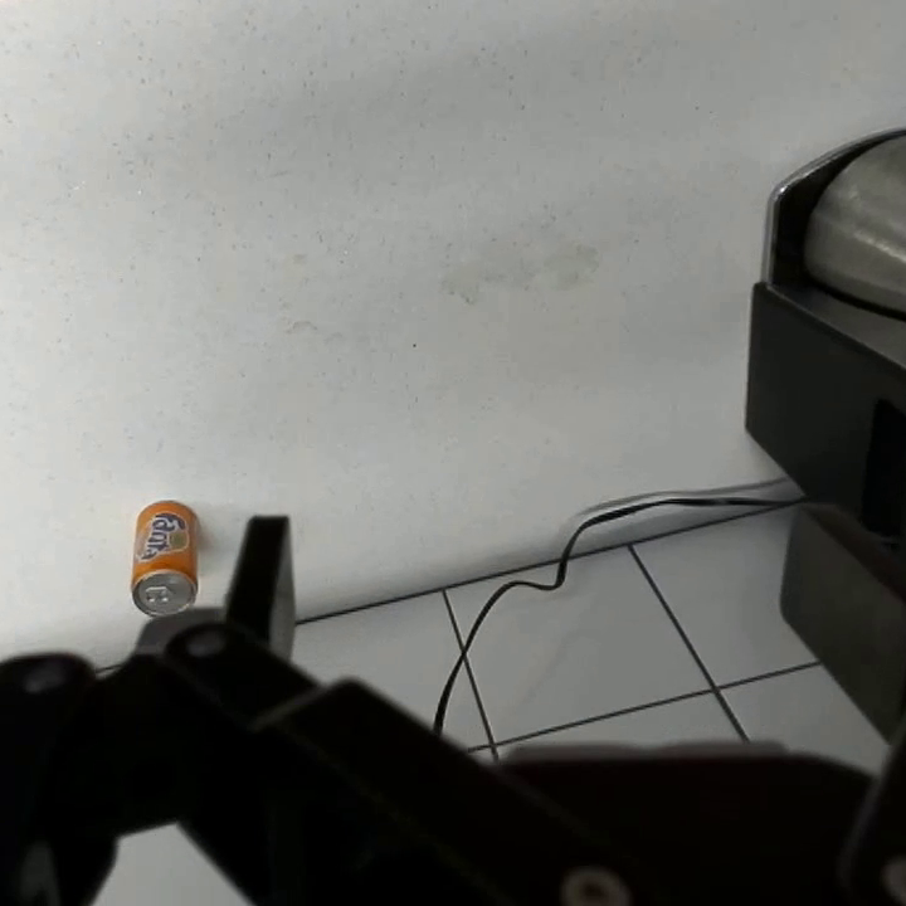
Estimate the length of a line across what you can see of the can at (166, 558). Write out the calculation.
True size ≈ 5.3 cm
Endpoints: (134, 558), (196, 558)
Apparent size = 196 - 134 = 62 px
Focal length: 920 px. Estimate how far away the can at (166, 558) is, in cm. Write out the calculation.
Distance = focal length · true size / apparent size = 920 · 5.3 / 62 = 78.6 cm
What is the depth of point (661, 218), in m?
0.777
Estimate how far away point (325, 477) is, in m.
0.874
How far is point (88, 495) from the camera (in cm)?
84.7
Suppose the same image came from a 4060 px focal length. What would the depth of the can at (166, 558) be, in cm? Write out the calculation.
Distance = focal length · true size / apparent size = 4060 · 5.3 / 62 = 347.1 cm
